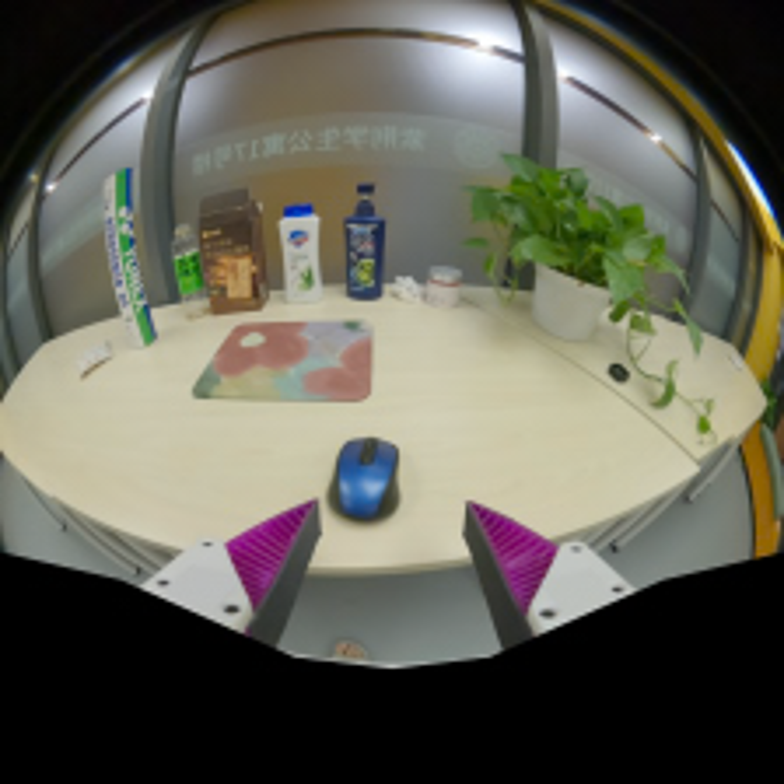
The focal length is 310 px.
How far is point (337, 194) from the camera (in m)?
0.61
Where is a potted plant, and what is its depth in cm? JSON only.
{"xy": [593, 253], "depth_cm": 38.4}
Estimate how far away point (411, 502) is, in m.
0.27
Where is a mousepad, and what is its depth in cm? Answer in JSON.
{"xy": [264, 362], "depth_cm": 42.4}
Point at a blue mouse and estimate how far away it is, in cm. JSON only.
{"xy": [362, 484], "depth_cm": 24.1}
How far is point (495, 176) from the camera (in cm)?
60.3
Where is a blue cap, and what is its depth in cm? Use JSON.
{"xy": [295, 211], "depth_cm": 47.2}
